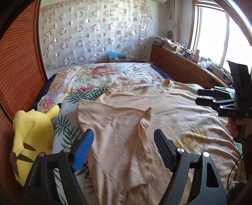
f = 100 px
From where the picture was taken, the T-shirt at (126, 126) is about 8.5 in away.
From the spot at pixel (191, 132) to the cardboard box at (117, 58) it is 69.9 in.
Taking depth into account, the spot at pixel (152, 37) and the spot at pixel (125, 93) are 85.3 in apart.
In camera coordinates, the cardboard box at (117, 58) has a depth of 65.9 in.
